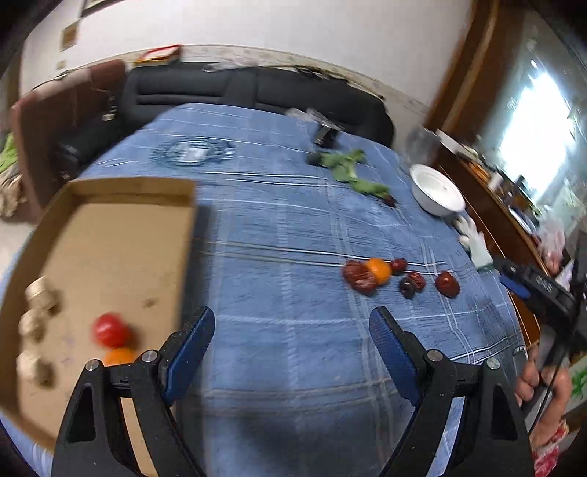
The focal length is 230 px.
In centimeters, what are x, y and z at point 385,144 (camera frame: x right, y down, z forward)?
(57.8, -64.2, 122.0)

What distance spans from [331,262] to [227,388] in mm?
175

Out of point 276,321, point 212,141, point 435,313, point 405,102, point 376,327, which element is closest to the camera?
point 376,327

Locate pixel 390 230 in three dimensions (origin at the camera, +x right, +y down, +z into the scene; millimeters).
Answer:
(152, -25, 327)

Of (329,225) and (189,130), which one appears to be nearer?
(329,225)

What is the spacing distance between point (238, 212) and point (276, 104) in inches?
43.88

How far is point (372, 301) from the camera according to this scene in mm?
235

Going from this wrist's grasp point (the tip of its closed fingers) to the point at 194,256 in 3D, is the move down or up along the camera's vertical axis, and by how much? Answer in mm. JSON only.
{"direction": "up", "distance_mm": 25}

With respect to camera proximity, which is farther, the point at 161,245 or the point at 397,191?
the point at 397,191

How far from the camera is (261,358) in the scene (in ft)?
0.55

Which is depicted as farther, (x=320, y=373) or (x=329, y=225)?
(x=329, y=225)

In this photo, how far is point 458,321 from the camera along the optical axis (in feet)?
0.80

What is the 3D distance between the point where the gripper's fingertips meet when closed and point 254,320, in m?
0.07

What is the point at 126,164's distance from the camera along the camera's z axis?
28.1 cm

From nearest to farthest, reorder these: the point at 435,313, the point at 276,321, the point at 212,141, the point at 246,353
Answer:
the point at 246,353
the point at 276,321
the point at 435,313
the point at 212,141

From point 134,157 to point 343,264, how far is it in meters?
0.38

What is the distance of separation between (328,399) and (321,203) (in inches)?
10.16

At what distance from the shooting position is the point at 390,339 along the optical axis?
0.08 metres

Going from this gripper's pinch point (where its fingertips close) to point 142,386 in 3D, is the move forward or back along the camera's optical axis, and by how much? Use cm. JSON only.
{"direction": "back", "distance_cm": 8.1}

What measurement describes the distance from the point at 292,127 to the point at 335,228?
0.38 meters

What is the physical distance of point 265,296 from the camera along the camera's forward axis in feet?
0.68

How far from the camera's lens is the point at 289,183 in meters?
0.34

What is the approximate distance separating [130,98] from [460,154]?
189.6 cm

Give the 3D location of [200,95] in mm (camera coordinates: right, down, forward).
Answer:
(-535, -877, 1013)

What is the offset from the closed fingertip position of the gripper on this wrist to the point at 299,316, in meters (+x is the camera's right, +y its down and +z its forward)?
(0.007, 0.029, 0.072)

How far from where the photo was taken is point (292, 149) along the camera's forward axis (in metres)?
0.44

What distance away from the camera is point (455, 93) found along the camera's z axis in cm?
84.5
